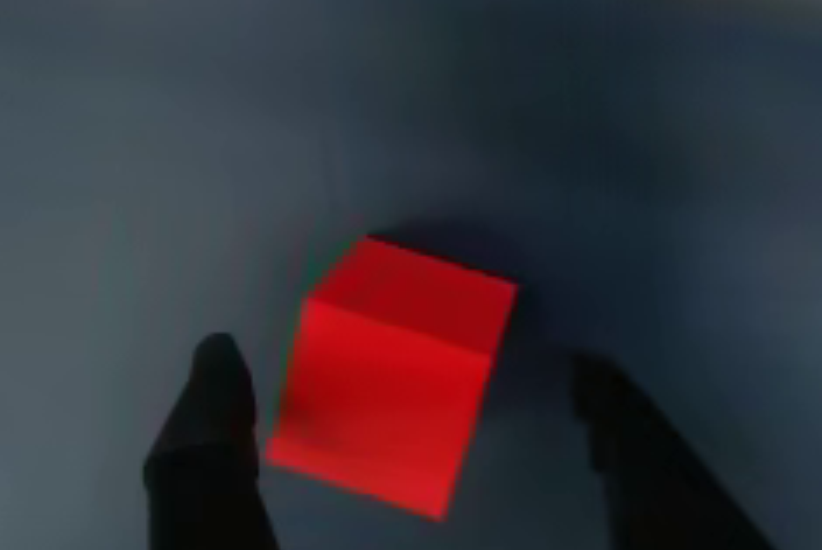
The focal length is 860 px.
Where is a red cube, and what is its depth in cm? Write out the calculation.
Location: (383, 380)
Endpoints: (350, 489), (423, 258)
Apparent size = sqrt((423 - 350)^2 + (489 - 258)^2) = 242 px
Actual size ≈ 3.6 cm
Distance = focal length * actual size / apparent size = 860 * 3.6 / 242 = 12.8 cm
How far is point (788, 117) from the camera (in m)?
0.137
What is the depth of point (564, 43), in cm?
14.1
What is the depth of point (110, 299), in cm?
15.8
